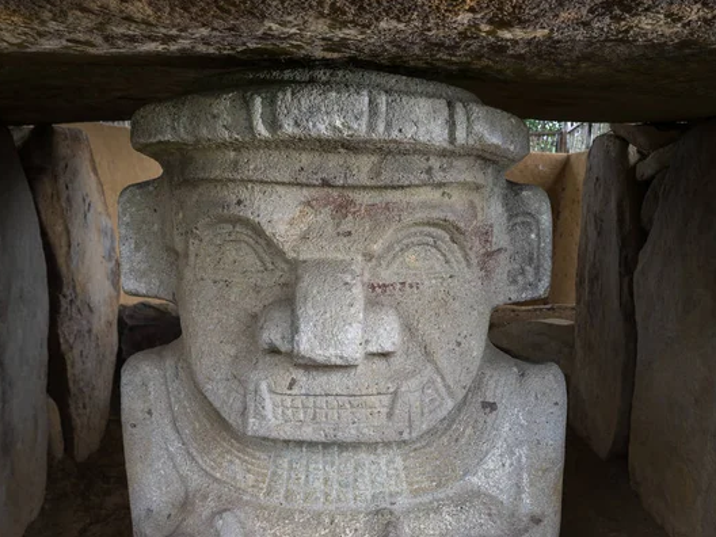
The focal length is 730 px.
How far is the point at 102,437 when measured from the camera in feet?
10.7

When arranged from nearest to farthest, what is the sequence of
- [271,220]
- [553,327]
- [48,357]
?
[271,220] < [48,357] < [553,327]

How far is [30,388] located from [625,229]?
2346mm

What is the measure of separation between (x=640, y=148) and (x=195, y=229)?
6.40 ft

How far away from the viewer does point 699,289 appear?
2233 mm

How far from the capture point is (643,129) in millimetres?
2790

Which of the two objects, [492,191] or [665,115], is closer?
[492,191]

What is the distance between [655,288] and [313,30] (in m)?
1.90

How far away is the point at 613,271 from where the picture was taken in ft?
9.92

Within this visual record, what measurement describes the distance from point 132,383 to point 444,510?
822mm

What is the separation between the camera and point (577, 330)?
3.47 m

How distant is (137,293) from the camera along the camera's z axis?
6.21 ft

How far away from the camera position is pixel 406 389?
1621mm

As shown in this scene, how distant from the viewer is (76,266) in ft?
9.87

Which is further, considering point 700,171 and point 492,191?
point 700,171

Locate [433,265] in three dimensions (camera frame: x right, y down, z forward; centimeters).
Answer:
(17, -1, 166)

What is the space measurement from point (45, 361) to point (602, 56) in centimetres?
228

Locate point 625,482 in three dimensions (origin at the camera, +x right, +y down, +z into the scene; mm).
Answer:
(1026, 818, 2800)

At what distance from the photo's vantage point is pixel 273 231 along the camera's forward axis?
1.55 m

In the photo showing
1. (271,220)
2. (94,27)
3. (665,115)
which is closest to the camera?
(94,27)

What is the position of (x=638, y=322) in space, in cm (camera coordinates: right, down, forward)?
(103, 20, 269)

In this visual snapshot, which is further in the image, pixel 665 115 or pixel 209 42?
pixel 665 115

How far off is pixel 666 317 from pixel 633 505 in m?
0.72
